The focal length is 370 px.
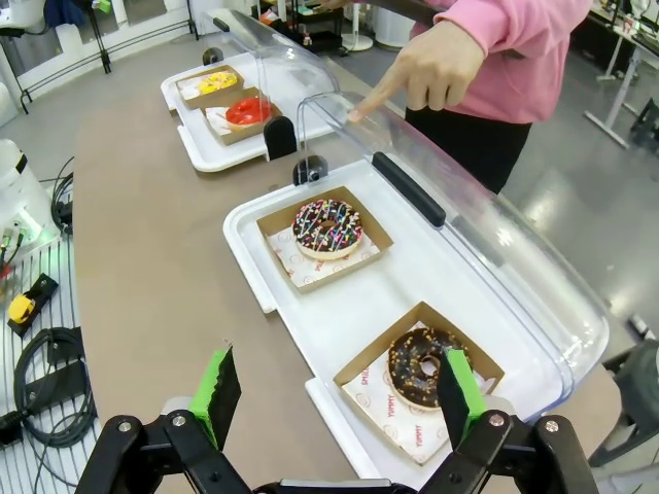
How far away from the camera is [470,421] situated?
0.337 feet

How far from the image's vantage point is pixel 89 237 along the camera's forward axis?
54.1cm

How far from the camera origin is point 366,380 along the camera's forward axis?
393 millimetres

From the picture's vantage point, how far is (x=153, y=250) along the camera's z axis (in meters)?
0.52

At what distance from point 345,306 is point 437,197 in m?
0.20

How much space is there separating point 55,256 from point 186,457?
2.840 ft

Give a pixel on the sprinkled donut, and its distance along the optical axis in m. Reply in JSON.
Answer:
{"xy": [327, 227], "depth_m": 0.486}

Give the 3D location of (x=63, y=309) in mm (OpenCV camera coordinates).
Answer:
(-546, 111, 622)

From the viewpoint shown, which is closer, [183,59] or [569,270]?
[569,270]

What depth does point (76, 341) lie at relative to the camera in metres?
0.56

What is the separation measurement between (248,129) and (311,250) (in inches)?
12.47

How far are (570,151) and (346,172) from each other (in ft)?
7.41

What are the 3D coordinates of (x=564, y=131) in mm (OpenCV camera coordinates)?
(1698, -897, 2213)

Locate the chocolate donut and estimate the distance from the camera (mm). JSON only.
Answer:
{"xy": [424, 366], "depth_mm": 382}

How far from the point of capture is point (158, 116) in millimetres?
756

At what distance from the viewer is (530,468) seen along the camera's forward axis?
0.09 metres

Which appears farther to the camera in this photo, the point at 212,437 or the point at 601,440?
the point at 601,440

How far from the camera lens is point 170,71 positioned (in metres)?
2.87

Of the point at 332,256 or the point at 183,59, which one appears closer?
the point at 332,256
